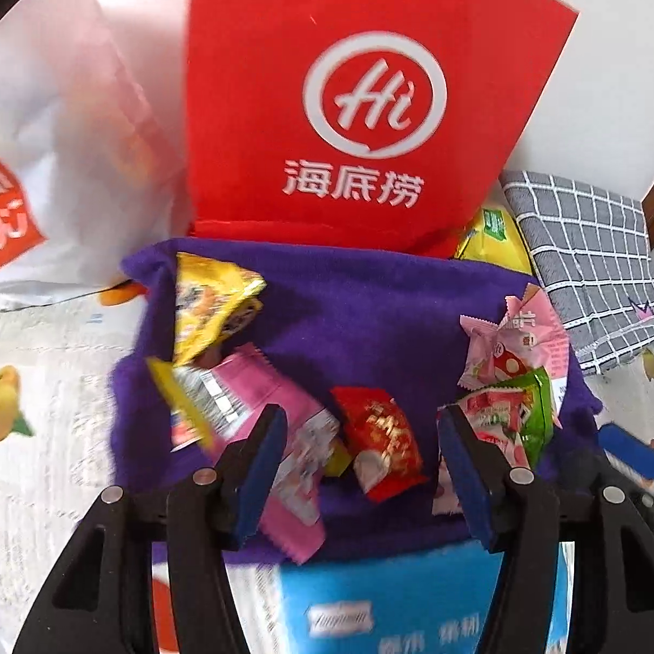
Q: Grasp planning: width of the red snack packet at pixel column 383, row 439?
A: approx. 3.6 cm
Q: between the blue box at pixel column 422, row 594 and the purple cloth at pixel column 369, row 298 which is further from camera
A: the purple cloth
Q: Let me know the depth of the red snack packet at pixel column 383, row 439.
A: approx. 17.2 cm
